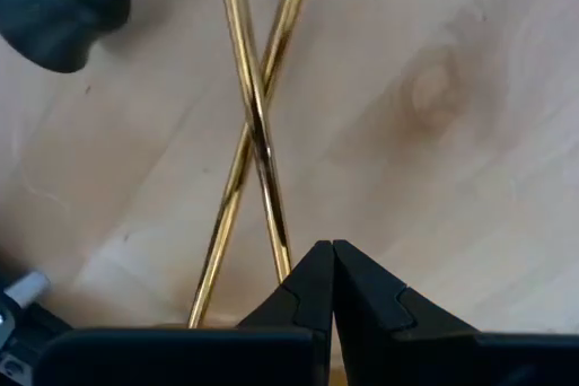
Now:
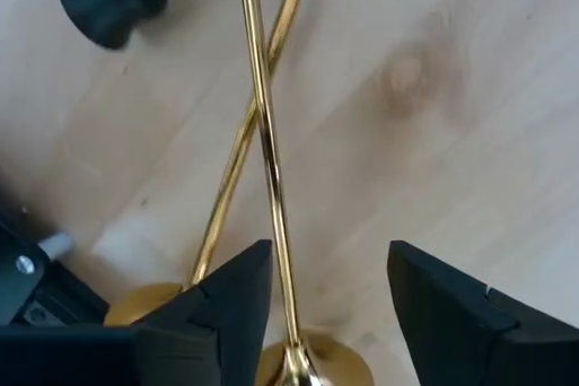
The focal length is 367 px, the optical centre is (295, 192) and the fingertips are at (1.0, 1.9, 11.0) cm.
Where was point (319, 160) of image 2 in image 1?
[328, 189]
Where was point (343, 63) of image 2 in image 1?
[354, 79]
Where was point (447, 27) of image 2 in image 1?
[480, 31]
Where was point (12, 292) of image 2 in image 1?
out of view
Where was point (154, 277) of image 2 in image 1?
[145, 316]
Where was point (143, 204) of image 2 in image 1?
[126, 240]
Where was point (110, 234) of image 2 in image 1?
[90, 270]
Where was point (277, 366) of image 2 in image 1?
out of view
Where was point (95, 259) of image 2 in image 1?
[76, 297]
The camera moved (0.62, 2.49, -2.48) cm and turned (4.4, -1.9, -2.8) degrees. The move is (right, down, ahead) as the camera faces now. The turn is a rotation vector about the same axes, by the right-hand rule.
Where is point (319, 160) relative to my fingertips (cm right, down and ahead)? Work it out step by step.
Match in image 1: (328, 189)
Lens distortion: small
Without the rotation = (328, 189) rotated by (-4.4, 1.9, 2.8) degrees = (340, 219)
Disparity in y = 219 − 160 = 59 px
Pixels from centre = 219 − 192 = 27 px
Depth = (focal length × move down − pixels from centre × move ahead) ÷ disparity = (367 × 2.49 − 27 × (-2.48)) ÷ 59 = (913.83 − (-66.96)) ÷ 59 = 980.79 ÷ 59 = 16.6 cm
Right of the camera = (x − centre x) × depth ÷ focal length = (319 − 295) × 16.6 ÷ 367 = 1.1 cm
Down from the camera = (y − centre y) × depth ÷ focal length = (160 − 192) × 16.6 ÷ 367 = -1.4 cm
From the fingertips = (right, down, depth) − fingertips = (1.1, -1.4, 16.6) − (1.0, 1.9, 11.0) = (0.1, -3.3, 5.6) cm
Between the fingers? no
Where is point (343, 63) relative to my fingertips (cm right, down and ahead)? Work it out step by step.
Match in image 1: (354, 79)
Lens distortion: small
Without the rotation = (354, 79) rotated by (-4.4, 1.9, 2.8) degrees = (370, 112)
Disparity in y = 112 − 63 = 49 px
Pixels from centre = 112 − 192 = -80 px
Depth = (focal length × move down − pixels from centre × move ahead) ÷ disparity = (367 × 2.49 − (-80) × (-2.48)) ÷ 49 = (913.83 − 198.4) ÷ 49 = 715.43 ÷ 49 = 14.6 cm
Right of the camera = (x − centre x) × depth ÷ focal length = (343 − 295) × 14.6 ÷ 367 = 1.9 cm
Down from the camera = (y − centre y) × depth ÷ focal length = (63 − 192) × 14.6 ÷ 367 = -5.1 cm
From the fingertips = (right, down, depth) − fingertips = (1.9, -5.1, 14.6) − (1.0, 1.9, 11.0) = (0.9, -7.0, 3.6) cm
Between the fingers? no
